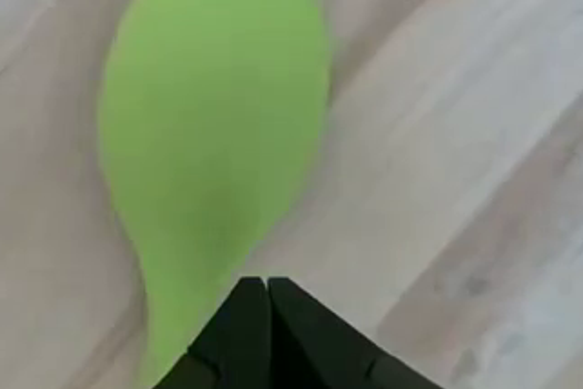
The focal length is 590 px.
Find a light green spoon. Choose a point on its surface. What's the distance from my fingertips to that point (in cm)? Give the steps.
Where the fingertips would meet: pixel (260, 297), depth ≈ 11.0 cm
Light green spoon: pixel (211, 113), depth ≈ 11.4 cm
Forward = object depth - fingertip depth = 11.4 - 11.0 = 0.4 cm
Right of the fingertips ≈ -0.9 cm
Down from the fingertips ≈ -3.5 cm
Straight-line distance = √(forward² + right² + down²) = √(0.4² + (-0.9)² + (-3.5)²) = 3.6 cm
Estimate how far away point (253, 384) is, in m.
0.067
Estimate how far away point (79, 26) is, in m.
0.109
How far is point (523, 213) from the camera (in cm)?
13.0
